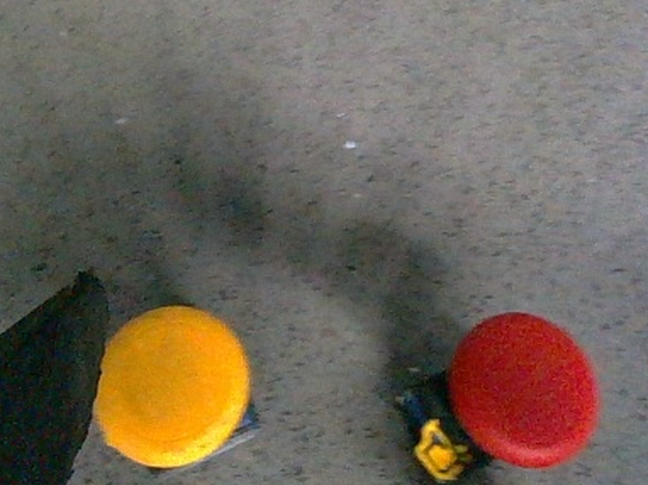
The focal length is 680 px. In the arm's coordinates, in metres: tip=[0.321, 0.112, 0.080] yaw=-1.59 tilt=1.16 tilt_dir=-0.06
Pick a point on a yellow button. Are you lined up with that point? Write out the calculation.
Yellow button: pixel (175, 385)
Spot straight below the gripper: (291, 483)
Error right in the image ≈ -0.034 m
Error up in the image ≈ 0.007 m
Image right, in the arm's axes = (cos(yaw), sin(yaw)) = (cos(-1.59), sin(-1.59)) = (-0.019, -1.000)
Image up, in the arm's axes = (-sin(yaw), cos(yaw)) = (1.000, -0.019)
Move = error right × image right + error up × image up = -0.034 × (-0.019, -1.000) + 0.007 × (1.000, -0.019) = (0.008, 0.034) m
New position = tip + move = (0.321, 0.112) + (0.008, 0.034) = (0.329, 0.146) m
Length of the move = √(0.008² + 0.034²) = 0.035 m
Lined up (within 0.02 m)? 0.035 ≥ 0.02, so no
